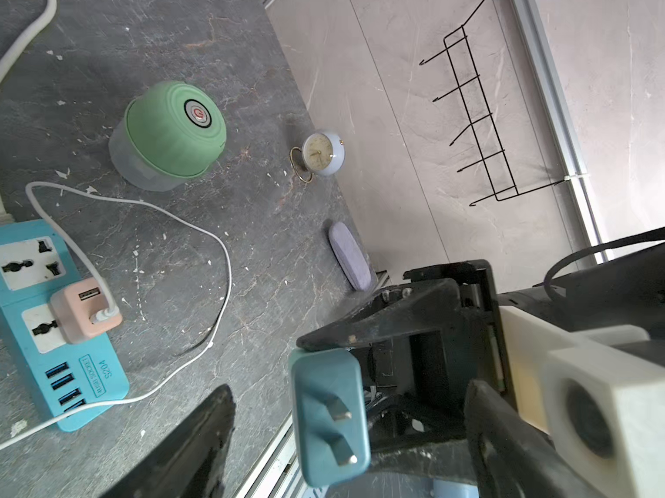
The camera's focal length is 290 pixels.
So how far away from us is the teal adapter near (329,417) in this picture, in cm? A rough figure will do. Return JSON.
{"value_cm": 12}

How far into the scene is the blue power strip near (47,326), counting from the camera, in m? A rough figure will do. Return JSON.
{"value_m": 0.23}

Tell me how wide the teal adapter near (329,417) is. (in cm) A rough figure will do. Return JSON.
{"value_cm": 3}

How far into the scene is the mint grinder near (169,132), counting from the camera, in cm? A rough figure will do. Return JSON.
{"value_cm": 28}

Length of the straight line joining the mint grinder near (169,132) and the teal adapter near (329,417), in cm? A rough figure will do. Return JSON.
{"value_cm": 28}

